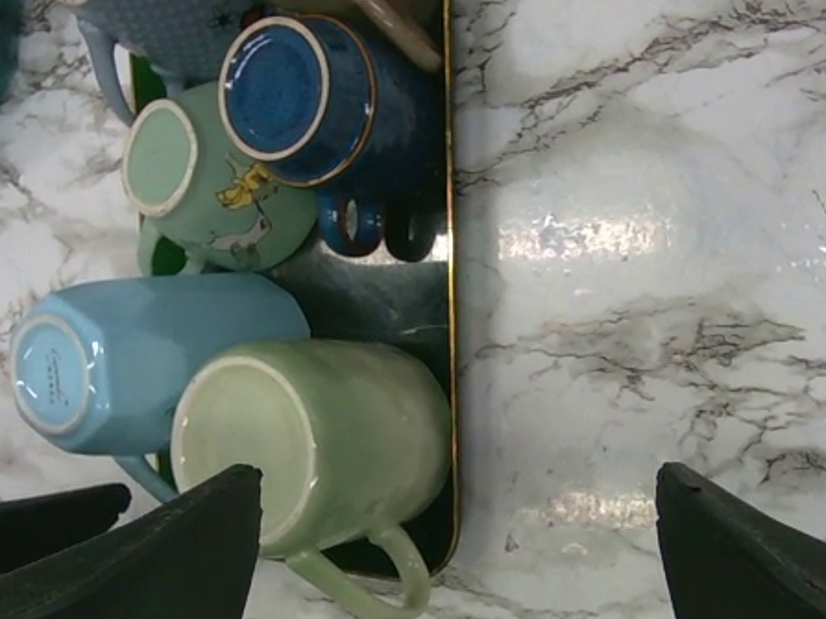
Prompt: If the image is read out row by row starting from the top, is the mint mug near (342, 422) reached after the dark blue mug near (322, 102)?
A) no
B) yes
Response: B)

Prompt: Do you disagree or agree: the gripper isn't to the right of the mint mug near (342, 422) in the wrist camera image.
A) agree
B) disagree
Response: B)

